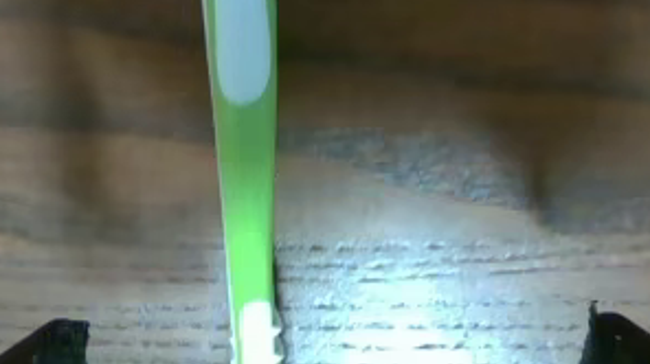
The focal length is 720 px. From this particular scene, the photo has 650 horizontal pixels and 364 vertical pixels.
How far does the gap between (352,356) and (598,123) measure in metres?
0.056

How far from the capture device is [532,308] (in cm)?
12.1

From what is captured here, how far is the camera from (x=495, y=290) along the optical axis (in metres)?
0.120

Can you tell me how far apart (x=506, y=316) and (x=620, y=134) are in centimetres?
3.5

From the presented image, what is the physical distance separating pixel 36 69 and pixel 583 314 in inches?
3.79

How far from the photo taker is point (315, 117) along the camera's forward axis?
4.32 inches

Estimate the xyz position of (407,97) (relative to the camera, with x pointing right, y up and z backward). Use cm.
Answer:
(1.2, 1.3, -10.8)

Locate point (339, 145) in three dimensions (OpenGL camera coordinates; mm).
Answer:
(2, 6, -111)

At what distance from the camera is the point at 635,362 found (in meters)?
0.080

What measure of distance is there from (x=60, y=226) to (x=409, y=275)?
5.7 centimetres

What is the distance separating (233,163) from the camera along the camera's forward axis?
0.361 ft

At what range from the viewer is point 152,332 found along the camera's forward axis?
124 mm

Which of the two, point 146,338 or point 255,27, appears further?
point 146,338

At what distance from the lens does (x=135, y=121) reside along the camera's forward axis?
0.362 ft

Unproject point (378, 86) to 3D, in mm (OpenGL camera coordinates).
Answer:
(8, 15, -108)

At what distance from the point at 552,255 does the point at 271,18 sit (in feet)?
0.193

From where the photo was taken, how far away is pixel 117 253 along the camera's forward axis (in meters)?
0.118

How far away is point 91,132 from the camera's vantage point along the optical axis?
0.365ft

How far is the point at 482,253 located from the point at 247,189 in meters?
0.039

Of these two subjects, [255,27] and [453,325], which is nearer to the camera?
[255,27]
